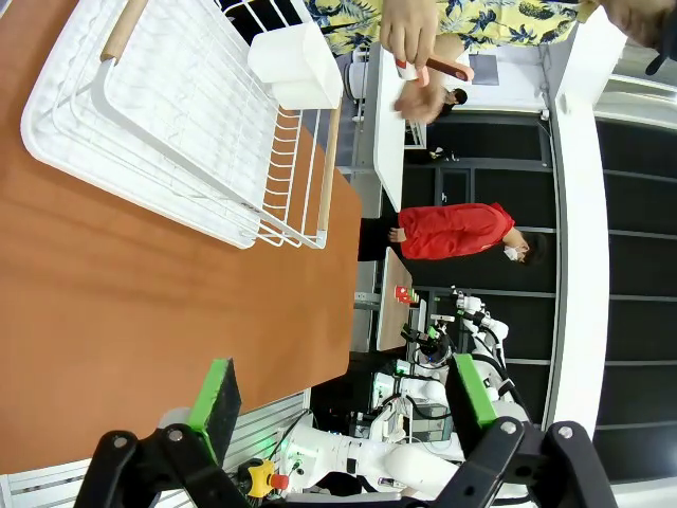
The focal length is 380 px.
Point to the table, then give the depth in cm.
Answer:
[128, 319], 37.9 cm

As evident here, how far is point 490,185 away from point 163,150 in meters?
5.421

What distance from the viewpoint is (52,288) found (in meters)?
0.282

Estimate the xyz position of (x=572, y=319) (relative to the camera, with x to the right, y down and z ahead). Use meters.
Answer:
(2.826, 0.713, 3.987)

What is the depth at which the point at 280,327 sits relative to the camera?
2.464 ft

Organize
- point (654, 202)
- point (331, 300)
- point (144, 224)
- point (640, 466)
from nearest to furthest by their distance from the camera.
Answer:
point (144, 224), point (331, 300), point (640, 466), point (654, 202)

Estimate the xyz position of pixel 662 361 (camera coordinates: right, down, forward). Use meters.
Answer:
(4.118, 1.288, 3.474)

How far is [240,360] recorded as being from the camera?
1.992 feet

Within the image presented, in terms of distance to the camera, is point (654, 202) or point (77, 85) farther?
point (654, 202)

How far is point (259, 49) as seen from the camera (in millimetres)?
480

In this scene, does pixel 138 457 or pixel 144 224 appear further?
pixel 144 224

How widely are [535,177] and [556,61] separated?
1.731 m

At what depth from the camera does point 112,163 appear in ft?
1.129

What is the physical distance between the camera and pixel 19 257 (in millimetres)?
247

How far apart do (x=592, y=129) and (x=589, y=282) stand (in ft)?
7.309

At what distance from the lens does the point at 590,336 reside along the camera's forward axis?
386.1 centimetres

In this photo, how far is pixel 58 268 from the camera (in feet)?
0.949

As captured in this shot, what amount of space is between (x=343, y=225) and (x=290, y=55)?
68.4 centimetres
